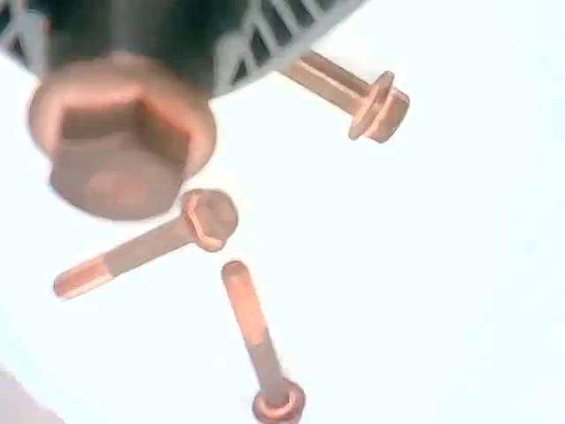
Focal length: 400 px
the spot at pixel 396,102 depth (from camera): 10.6 centimetres
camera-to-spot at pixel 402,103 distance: 10.7 centimetres
